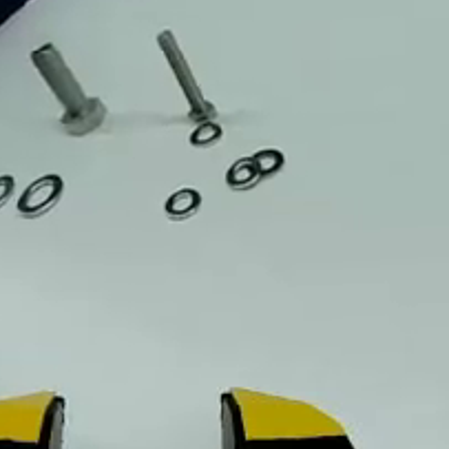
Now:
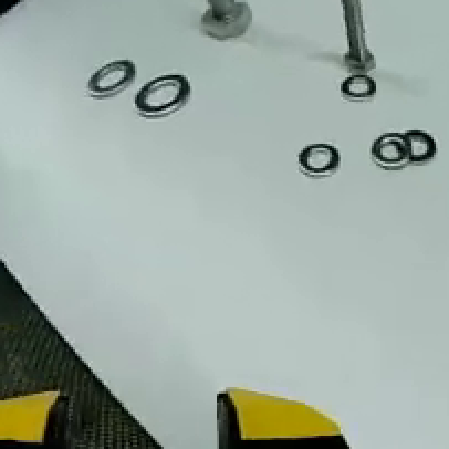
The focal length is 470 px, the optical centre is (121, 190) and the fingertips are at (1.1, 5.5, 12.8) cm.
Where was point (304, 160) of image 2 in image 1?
[170, 208]
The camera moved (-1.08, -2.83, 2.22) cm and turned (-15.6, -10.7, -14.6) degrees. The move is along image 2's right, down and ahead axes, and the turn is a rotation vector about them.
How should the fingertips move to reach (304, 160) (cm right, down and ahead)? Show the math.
Same point in image 1: (170, 208)
Lens distortion: large, but it has little effect on this depth
With the camera's turn undone = (170, 208) rotated by (15.6, 10.7, 14.6) degrees = (274, 102)
Parallax in y = 102 − 160 = -58 px
Pixels from centre = 102 − 190 = -88 px
Depth = (focal length × move down − pixels from centre × move ahead) / parallax = (470 × (-2.83) − (-88) × 2.22) / (-58) = (-1330.1 − (-195.36)) / (-58) = -1134.74 / (-58) = 19.6 cm
Right of the camera ≈ 8.2 cm
Down from the camera ≈ -1.3 cm
Offset = (right, down, depth) − fingertips = (8.2, -1.3, 19.6) − (1.1, 5.5, 12.8) = (7.1, -6.8, 6.8) cm
Is that point where the fingertips would close? no
